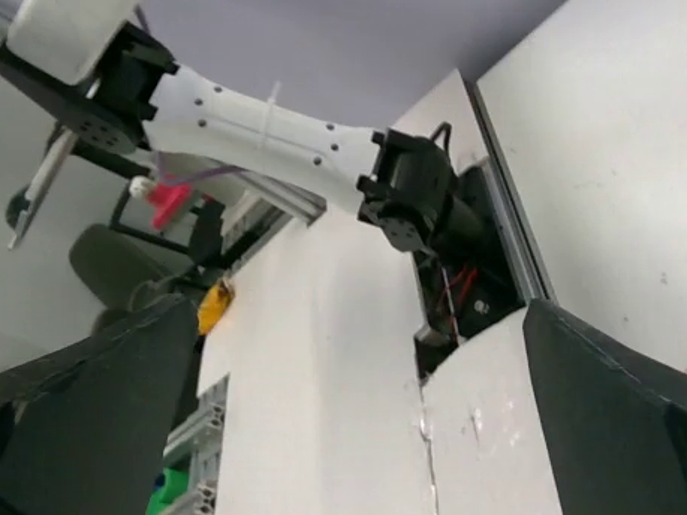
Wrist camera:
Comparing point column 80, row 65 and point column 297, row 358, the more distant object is point column 297, row 358.
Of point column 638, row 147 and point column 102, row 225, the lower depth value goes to point column 638, row 147.
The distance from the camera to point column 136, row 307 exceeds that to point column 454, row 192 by 79.3 in.
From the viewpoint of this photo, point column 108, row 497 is 4.3 in away.
